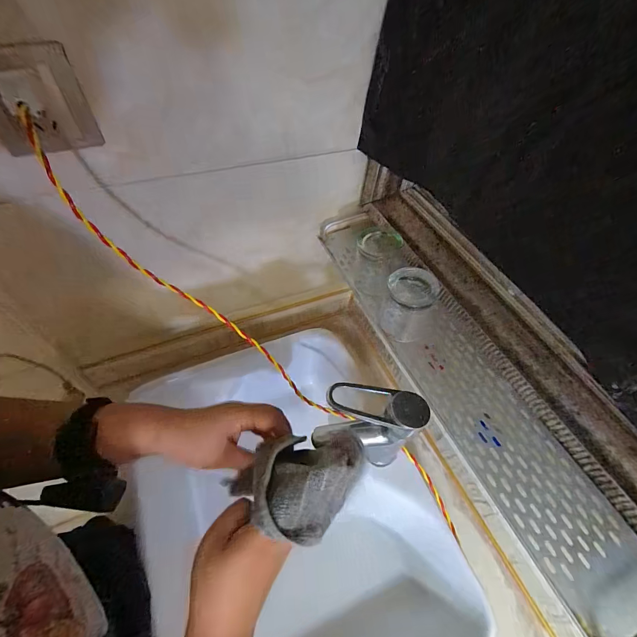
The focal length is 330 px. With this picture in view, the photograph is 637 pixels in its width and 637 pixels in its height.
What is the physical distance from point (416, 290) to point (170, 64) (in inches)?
14.24

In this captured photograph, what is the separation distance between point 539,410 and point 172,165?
506mm

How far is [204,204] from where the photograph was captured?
1.504 feet

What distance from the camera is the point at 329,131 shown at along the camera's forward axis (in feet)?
1.492

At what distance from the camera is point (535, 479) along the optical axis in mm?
359

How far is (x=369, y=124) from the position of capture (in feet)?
1.480

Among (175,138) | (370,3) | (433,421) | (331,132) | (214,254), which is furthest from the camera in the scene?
(433,421)

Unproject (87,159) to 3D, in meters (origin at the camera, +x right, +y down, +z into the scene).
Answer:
(-0.246, -0.170, 0.353)

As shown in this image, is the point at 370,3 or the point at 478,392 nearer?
the point at 370,3

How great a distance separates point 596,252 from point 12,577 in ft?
2.112

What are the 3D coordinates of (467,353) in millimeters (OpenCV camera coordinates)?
(201, 47, 447)

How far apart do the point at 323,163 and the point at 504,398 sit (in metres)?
0.400

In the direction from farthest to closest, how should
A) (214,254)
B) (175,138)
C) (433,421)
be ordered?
(433,421) > (214,254) > (175,138)

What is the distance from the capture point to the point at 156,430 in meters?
0.329

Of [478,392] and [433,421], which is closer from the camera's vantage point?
[478,392]

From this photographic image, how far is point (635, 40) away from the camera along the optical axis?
12.91 inches

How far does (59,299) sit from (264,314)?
0.340 meters

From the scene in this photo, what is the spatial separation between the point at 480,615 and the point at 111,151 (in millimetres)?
668

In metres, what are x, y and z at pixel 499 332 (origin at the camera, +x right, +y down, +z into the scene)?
(0.215, 0.017, 0.394)

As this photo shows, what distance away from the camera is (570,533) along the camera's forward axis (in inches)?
13.06

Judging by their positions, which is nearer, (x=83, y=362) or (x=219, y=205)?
(x=219, y=205)

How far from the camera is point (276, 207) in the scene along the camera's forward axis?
20.27 inches

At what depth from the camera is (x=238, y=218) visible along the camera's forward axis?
1.642 ft
